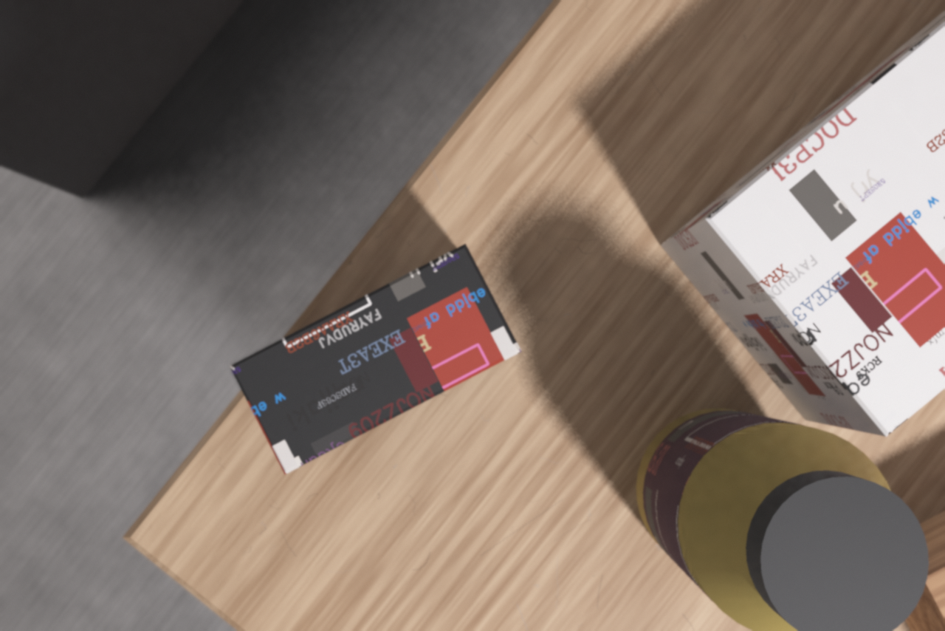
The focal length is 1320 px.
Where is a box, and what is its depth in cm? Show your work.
Location: (375, 358)
Opposite edges: (257, 420), (493, 297)
Size in the image = √((493 − 257)² + (420 − 297)²) = 266 px
Physical size ≈ 6.1 cm
Distance = focal length × physical size ÷ size in the image = 1320 × 6.1 ÷ 266 = 30.3 cm
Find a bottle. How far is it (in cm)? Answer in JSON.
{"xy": [782, 524], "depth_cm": 23.6}
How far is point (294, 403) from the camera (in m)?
0.303
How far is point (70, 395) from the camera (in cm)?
116.2
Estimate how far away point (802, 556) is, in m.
0.236
